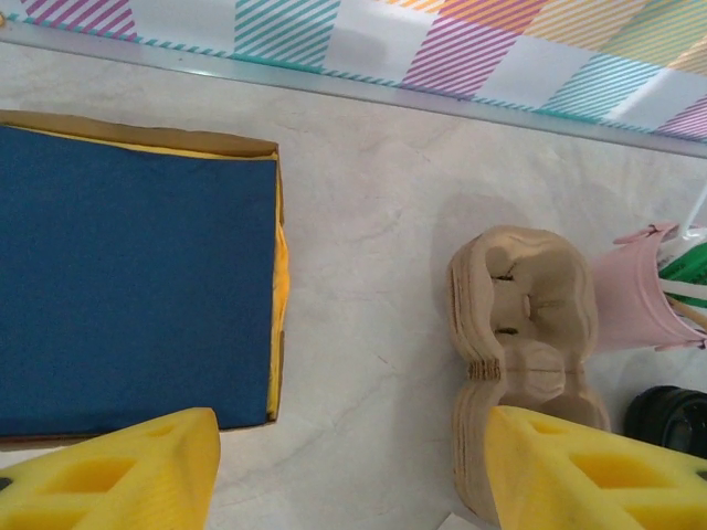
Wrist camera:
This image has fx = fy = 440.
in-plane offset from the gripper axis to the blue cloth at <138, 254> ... 0.146 m left; 0.053 m down
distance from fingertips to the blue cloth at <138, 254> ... 0.260 m
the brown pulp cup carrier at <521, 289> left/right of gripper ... Right
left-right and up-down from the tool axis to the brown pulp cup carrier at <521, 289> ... 0.147 m right; 0.105 m down
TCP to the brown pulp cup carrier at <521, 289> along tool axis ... 0.250 m
